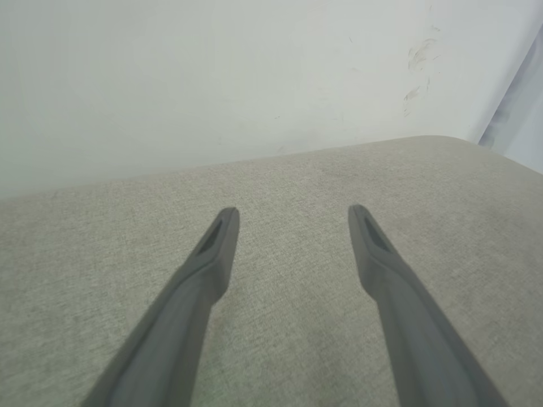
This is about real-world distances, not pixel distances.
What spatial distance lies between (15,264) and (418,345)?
0.219m

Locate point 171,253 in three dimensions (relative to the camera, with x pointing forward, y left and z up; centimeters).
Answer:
(18.8, 6.4, -3.2)

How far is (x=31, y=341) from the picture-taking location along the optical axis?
0.139m

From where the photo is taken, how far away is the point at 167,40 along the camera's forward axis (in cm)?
37.6

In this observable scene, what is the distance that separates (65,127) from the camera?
383 mm

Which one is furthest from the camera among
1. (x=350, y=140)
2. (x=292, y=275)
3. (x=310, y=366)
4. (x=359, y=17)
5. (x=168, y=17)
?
(x=350, y=140)

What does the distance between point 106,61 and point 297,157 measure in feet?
0.885

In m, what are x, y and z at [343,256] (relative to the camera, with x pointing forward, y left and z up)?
(0.194, -0.051, -0.037)

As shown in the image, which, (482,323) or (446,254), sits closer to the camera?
(482,323)

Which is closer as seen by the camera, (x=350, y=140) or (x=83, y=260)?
(x=83, y=260)

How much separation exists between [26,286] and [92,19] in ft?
1.052

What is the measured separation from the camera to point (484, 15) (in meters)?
0.585

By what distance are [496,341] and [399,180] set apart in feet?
0.611

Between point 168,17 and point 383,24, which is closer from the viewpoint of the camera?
point 168,17

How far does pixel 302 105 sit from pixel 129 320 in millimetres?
466

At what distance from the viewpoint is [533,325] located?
0.513ft

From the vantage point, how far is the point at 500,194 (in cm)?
29.3

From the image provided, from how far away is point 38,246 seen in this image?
191 mm

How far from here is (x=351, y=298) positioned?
166 mm

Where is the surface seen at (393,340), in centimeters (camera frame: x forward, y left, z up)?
(6.4, -2.9, -3.3)

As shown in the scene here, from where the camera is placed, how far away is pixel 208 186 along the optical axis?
0.868ft

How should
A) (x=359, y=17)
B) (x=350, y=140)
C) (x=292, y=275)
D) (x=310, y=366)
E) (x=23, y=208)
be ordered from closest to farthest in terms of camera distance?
(x=310, y=366) → (x=292, y=275) → (x=23, y=208) → (x=359, y=17) → (x=350, y=140)

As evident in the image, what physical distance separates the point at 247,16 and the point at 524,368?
0.486 m
